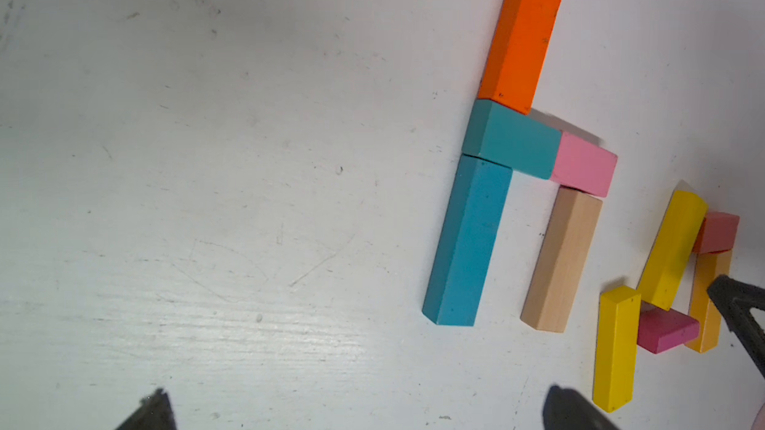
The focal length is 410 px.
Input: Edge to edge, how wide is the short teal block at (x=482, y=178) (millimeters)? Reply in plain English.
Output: To grasp the short teal block at (x=482, y=178), the gripper must open about 32 millimeters.
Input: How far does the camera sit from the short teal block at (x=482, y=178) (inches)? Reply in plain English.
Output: Measured from the camera, the short teal block at (x=482, y=178) is 9.0 inches away.
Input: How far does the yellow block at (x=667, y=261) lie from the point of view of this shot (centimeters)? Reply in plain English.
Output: From where the picture was taken, the yellow block at (x=667, y=261) is about 32.8 centimeters away.
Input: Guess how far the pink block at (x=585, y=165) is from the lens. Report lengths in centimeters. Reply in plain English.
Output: From where the picture was taken, the pink block at (x=585, y=165) is about 26.3 centimeters away.
